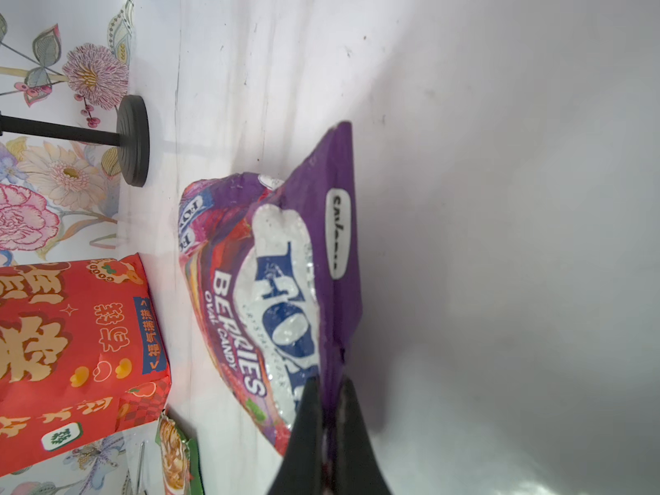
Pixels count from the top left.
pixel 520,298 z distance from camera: 7.9 centimeters
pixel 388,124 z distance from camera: 10.2 centimeters
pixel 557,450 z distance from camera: 7.7 centimeters
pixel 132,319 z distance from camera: 34.0 centimeters
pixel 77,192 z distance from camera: 53.0 centimeters
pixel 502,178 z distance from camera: 7.8 centimeters
